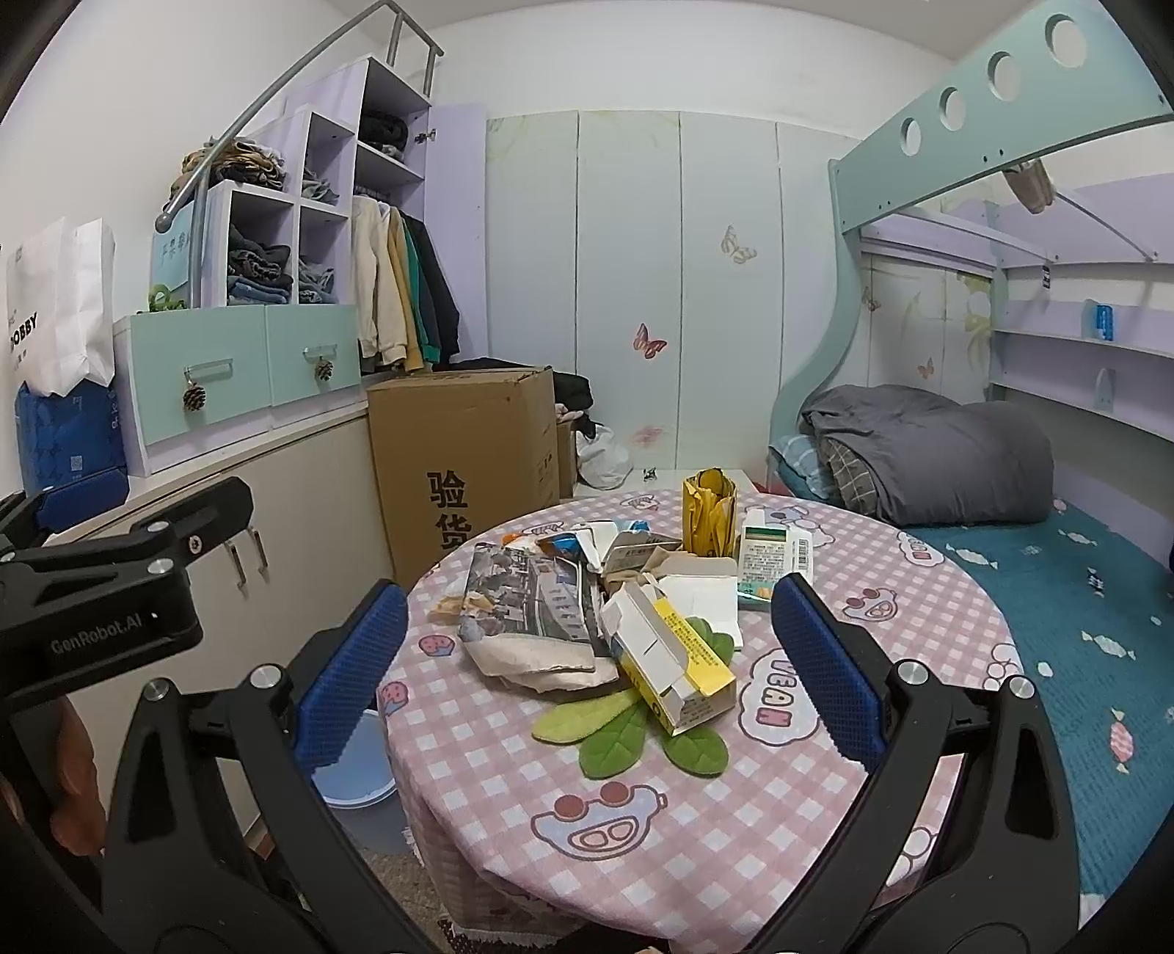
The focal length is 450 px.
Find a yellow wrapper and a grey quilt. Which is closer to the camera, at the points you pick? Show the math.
Yellow wrapper: pixel (711, 494), depth ≈ 40.3 cm
Grey quilt: pixel (943, 461), depth ≈ 97.3 cm
Comparison: 40.3 < 97.3
Closer: yellow wrapper
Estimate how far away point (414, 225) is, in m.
1.36
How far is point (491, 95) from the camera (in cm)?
144.0
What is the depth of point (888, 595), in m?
0.34
